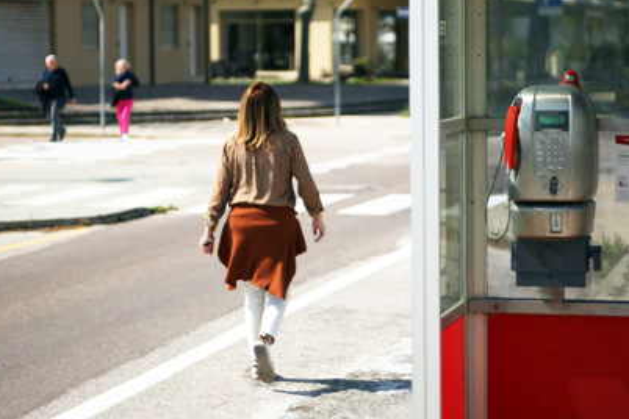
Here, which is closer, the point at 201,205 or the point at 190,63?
the point at 201,205

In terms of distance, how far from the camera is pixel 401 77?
212 feet

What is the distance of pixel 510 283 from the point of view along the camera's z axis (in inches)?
222

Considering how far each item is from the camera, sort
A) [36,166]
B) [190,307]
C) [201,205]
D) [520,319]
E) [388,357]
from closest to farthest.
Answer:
[520,319] < [388,357] < [190,307] < [201,205] < [36,166]

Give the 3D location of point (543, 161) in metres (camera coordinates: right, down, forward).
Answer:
(0.84, -0.17, 5.18)

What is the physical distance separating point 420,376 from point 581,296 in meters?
0.96

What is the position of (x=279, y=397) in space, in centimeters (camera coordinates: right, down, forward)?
(-19, 102, 782)

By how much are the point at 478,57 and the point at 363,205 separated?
11.7m

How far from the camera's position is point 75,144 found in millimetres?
27108

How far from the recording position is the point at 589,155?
518 centimetres

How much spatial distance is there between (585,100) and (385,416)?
270cm

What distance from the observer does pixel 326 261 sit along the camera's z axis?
1298 centimetres

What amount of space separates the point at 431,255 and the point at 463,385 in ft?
2.85

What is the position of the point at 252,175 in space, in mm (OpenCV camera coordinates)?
(-356, -195, 8241)

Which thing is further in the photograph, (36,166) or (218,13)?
(218,13)

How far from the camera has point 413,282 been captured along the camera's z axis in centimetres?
494

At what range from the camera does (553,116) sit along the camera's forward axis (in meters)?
5.13

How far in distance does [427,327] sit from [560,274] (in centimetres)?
72

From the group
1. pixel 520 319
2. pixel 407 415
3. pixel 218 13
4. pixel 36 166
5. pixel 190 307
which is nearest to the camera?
pixel 520 319

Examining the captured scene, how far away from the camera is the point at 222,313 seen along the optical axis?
34.0ft

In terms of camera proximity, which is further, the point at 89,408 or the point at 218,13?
the point at 218,13

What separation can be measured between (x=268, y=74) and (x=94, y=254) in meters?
51.8

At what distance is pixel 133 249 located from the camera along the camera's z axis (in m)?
13.7
